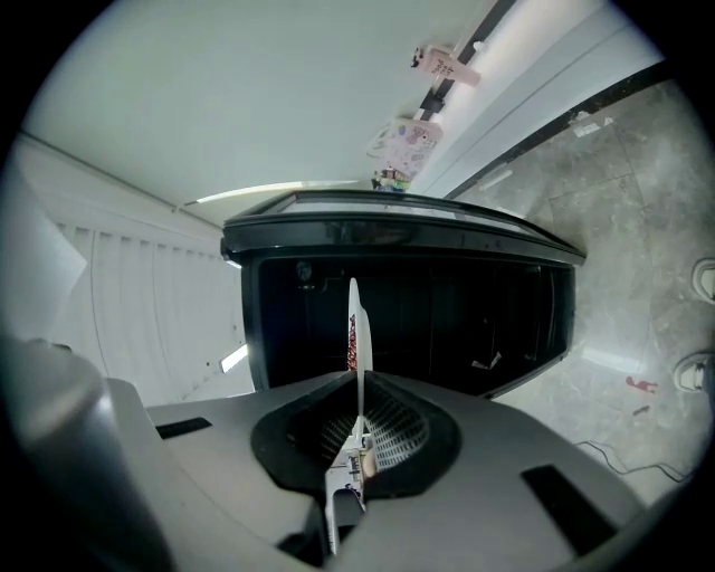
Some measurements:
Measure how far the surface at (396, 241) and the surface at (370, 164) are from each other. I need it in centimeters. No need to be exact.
121 centimeters
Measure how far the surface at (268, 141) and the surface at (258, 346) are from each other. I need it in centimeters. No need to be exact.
128 centimeters
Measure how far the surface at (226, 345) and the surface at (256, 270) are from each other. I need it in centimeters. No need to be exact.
355 centimeters
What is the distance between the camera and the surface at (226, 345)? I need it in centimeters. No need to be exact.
260 centimeters
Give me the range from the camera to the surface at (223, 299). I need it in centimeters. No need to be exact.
271 centimeters
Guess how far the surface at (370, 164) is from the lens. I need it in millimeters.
1095 millimeters
